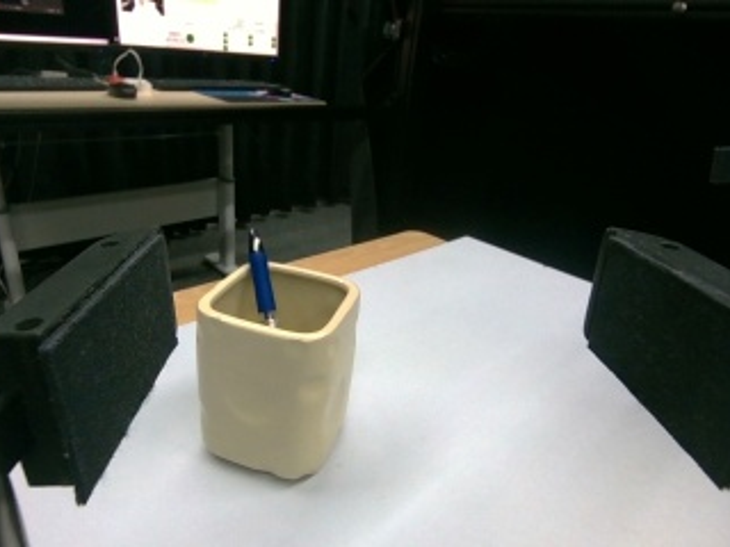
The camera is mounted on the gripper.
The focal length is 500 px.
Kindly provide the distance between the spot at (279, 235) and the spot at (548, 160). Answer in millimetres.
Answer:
1588 millimetres
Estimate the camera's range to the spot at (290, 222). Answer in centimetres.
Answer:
266.0 centimetres
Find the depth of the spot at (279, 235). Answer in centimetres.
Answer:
245.1 centimetres
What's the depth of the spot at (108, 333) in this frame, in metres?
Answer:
0.074 metres
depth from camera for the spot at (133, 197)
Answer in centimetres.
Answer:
167.4 centimetres
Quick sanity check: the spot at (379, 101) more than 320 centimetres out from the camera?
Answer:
no
